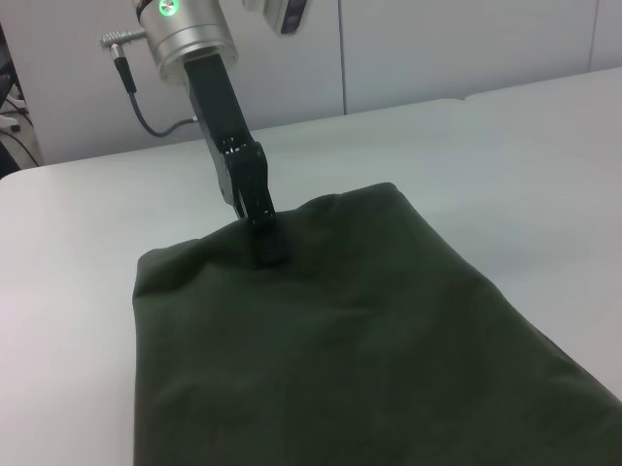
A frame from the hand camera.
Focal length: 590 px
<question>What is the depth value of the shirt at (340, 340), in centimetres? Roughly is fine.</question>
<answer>The shirt at (340, 340) lies at roughly 36 centimetres from the camera.</answer>
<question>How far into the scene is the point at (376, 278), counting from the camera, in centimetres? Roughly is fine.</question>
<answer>The camera is separated from the point at (376, 278) by 41 centimetres.</answer>
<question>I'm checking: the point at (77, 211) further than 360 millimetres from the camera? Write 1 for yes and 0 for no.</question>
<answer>1</answer>
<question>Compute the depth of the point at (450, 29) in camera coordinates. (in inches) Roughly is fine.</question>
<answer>The camera is separated from the point at (450, 29) by 32 inches.</answer>
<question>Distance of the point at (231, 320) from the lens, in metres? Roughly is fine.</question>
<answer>Along the camera's viewing axis, the point at (231, 320) is 0.39 metres out.</answer>
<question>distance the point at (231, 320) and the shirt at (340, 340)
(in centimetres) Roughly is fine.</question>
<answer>Between the point at (231, 320) and the shirt at (340, 340), the distance is 7 centimetres.</answer>
